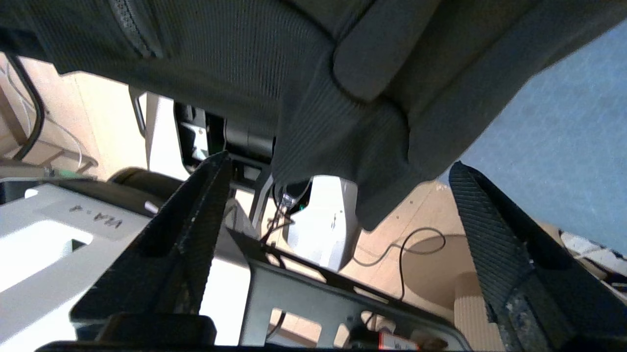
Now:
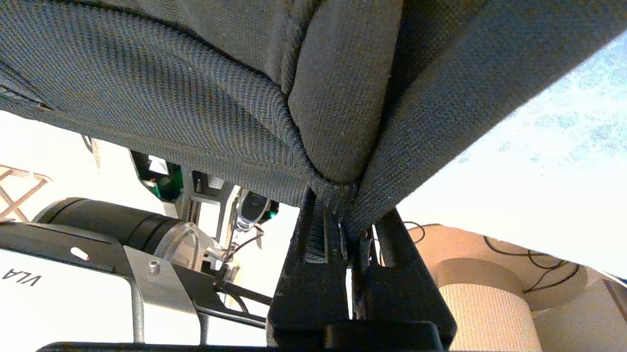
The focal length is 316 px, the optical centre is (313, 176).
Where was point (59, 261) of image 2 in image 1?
[135, 213]
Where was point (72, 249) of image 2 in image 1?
[146, 203]
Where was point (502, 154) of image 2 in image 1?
[527, 123]
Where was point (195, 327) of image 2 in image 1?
[244, 278]
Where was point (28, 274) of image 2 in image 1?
[112, 218]
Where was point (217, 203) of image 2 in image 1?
[252, 191]
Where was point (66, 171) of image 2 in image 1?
[111, 156]
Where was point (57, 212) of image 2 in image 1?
[126, 177]
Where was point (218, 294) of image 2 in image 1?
[265, 254]
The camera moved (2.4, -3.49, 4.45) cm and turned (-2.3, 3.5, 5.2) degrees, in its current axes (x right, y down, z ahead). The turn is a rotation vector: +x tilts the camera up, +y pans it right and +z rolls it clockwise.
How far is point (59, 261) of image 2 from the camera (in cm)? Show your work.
Match in image 1: (135, 213)
Lens distortion: small
Without the rotation = (135, 213) rotated by (2.3, -3.5, -5.2) degrees = (113, 219)
Disparity in x = 113 - 59 = 54 px
Pixels from centre = 113 - 313 = -200 px
Depth = (focal length * move right - pixels from centre * move ahead) / disparity = (316 * 2.4 - (-200) * 4.45) / 54 = (758.4 - (-890)) / 54 = 1648.4 / 54 = 30.5 cm
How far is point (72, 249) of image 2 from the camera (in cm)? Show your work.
Match in image 1: (146, 203)
Lens distortion: small
Without the rotation = (146, 203) rotated by (2.3, -3.5, -5.2) degrees = (124, 207)
Disparity in x = 124 - 72 = 52 px
Pixels from centre = 124 - 313 = -189 px
Depth = (focal length * move right - pixels from centre * move ahead) / disparity = (316 * 2.4 - (-189) * 4.45) / 52 = (758.4 - (-841.05)) / 52 = 1599.45 / 52 = 30.8 cm
